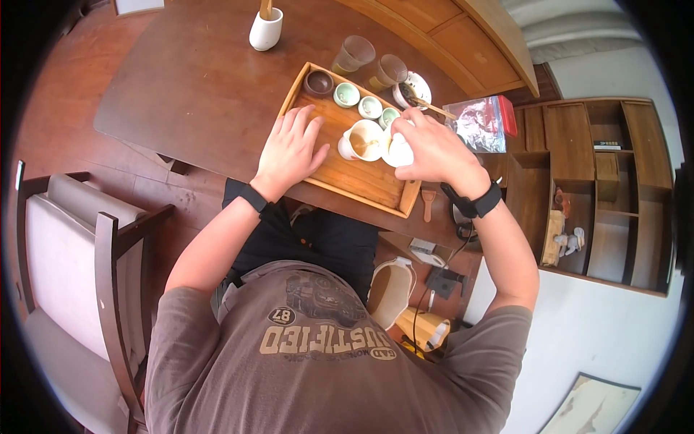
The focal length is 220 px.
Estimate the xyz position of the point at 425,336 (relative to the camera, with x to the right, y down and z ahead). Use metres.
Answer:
(0.481, 0.753, 1.227)

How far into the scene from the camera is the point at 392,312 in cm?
112.8

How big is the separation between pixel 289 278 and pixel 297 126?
0.888ft

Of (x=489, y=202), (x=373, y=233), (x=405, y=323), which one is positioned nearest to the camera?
(x=489, y=202)

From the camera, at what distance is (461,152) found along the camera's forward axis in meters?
0.269

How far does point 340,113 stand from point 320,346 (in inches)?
17.69

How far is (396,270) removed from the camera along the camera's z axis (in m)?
1.167

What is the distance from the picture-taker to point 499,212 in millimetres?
250

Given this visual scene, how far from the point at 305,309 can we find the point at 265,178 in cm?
22.0

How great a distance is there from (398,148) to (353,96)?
0.654 feet

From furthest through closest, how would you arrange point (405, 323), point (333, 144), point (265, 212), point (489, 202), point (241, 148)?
point (405, 323)
point (265, 212)
point (333, 144)
point (241, 148)
point (489, 202)

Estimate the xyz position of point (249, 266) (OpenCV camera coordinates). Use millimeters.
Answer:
(-231, 109, 469)

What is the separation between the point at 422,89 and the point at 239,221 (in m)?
0.551

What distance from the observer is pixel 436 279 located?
1585 millimetres

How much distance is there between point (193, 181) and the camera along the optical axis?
859 mm

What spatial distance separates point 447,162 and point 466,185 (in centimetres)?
3.9

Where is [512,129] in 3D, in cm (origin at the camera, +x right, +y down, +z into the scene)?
(49.3, -26.9, 50.1)

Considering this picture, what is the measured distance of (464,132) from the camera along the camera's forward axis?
1.939ft

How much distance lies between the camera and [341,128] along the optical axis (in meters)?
0.461

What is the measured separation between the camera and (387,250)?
1.422m

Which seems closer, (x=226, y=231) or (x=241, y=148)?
(x=226, y=231)

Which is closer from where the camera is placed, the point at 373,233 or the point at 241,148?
the point at 241,148

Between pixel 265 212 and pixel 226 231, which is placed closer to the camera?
pixel 226 231
